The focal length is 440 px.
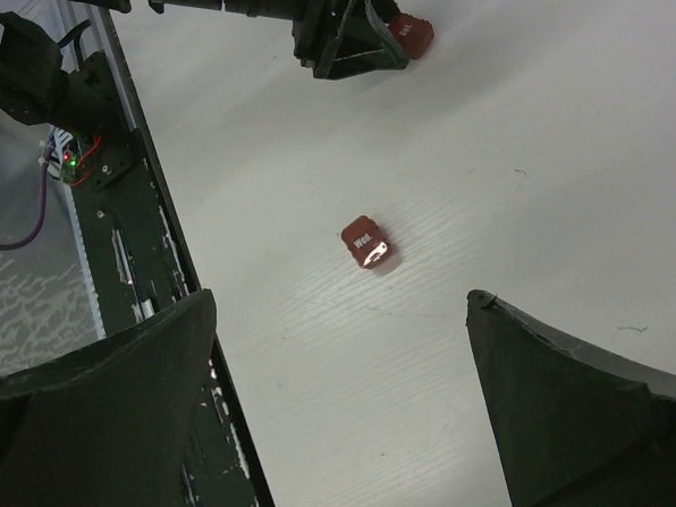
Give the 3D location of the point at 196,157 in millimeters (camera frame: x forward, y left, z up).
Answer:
(481, 153, 105)

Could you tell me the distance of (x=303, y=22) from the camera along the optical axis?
1.043 ft

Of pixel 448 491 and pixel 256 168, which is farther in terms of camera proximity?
pixel 256 168

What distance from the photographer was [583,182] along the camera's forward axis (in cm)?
32.0

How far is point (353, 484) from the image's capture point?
0.344 m

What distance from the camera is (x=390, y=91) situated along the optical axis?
0.401 m

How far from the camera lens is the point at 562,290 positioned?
31.2 cm

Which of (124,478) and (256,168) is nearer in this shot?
(124,478)

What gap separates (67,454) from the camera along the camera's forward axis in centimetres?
7.0

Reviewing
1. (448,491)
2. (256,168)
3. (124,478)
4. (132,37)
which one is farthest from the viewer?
(132,37)

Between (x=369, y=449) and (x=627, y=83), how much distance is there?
1.114ft

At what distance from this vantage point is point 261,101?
46.0cm

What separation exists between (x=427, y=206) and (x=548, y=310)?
12.2 centimetres

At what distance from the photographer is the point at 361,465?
345mm

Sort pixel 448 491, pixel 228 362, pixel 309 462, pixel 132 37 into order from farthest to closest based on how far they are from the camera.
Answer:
pixel 132 37 > pixel 228 362 > pixel 309 462 > pixel 448 491

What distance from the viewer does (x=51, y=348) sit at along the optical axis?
505mm

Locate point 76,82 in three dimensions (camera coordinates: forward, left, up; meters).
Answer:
(0.503, 0.298, 0.195)

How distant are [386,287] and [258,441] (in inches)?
6.85

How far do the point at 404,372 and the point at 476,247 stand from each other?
4.43 inches

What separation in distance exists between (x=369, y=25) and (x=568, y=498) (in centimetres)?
32.4

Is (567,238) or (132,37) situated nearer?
(567,238)

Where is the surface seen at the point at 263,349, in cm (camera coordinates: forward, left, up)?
(39.9, 6.6, -8.6)

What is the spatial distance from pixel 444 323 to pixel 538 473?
9.76 inches
